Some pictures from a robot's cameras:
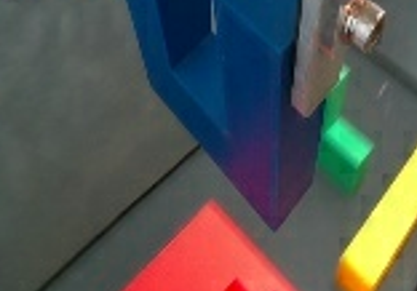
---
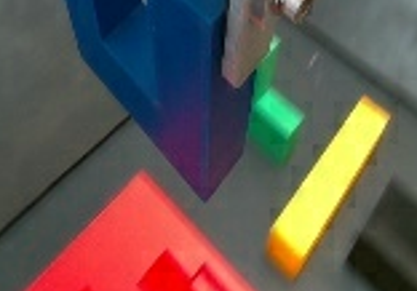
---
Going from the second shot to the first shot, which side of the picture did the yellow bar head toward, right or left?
right
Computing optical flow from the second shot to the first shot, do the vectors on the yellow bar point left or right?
right
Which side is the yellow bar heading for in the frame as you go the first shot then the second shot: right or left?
left
